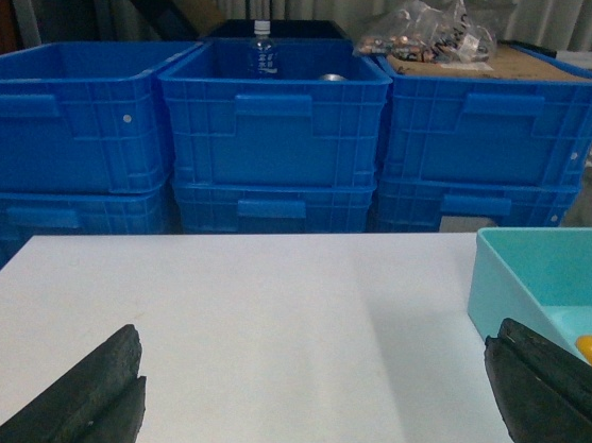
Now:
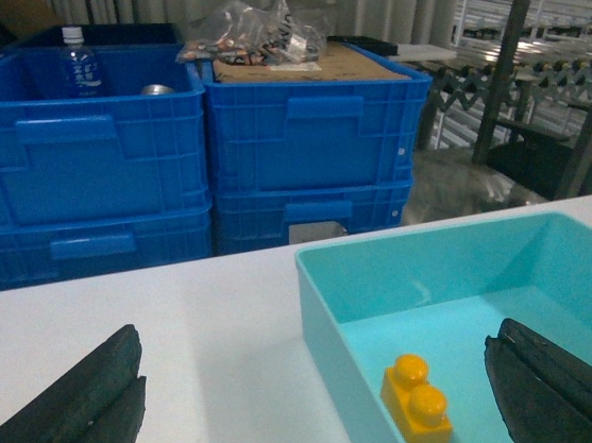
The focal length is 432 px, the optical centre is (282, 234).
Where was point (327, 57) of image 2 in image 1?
[497, 58]
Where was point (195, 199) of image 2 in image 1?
[364, 178]
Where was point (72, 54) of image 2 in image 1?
[259, 44]
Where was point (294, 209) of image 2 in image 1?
[452, 201]
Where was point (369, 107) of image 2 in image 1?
[547, 108]
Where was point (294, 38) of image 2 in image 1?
[468, 38]
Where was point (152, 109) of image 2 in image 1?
[346, 94]
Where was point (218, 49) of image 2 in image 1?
[393, 45]
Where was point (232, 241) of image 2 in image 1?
[385, 223]
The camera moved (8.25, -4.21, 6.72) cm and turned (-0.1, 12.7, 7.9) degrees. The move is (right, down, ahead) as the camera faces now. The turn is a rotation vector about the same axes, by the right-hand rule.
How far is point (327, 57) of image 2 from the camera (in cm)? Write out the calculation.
Same point in image 1: (497, 58)
Lens distortion: small
Corrected for the turn = (497, 58) rotated by (0.1, -12.7, -7.9) degrees = (365, 50)
Disparity in x = 365 − 327 = 38 px
Pixels from centre = 365 − 282 = 83 px
Depth = (focal length × move right − pixels from centre × move ahead) / disparity = (432 × 8.25 − 83 × 6.72) / 38 = (3564 − 557.76) / 38 = 3006.24 / 38 = 79.1 cm
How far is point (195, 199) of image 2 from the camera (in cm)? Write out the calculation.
Same point in image 1: (364, 178)
Lens distortion: small
Corrected for the turn = (364, 178) rotated by (0.1, -12.7, -7.9) degrees = (259, 174)
Disparity in x = 259 − 195 = 64 px
Pixels from centre = 259 − 282 = -23 px
Depth = (focal length × move right − pixels from centre × move ahead) / disparity = (432 × 8.25 − (-23) × 6.72) / 64 = (3564 − (-154.56)) / 64 = 3718.56 / 64 = 58.1 cm
